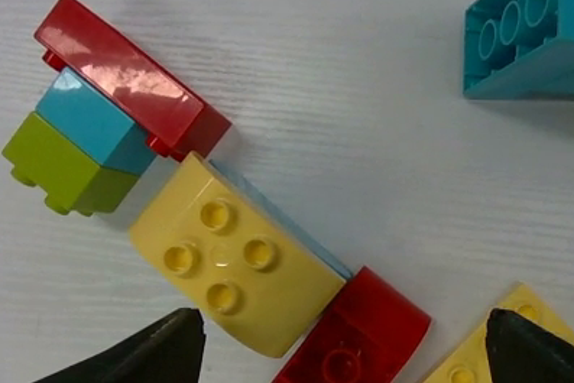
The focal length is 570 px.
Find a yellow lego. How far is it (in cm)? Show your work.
Pixel: (200, 233)
Edges: (156, 196), (308, 325)
Size in the image = √((308 - 156)² + (325 - 196)²) = 199 px
True size ≈ 5.8 cm
Distance = focal length × true size / size in the image = 570 × 5.8 / 199 = 16.6 cm
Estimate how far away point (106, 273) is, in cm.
22.0
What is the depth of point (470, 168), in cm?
20.9
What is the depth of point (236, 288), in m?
0.16
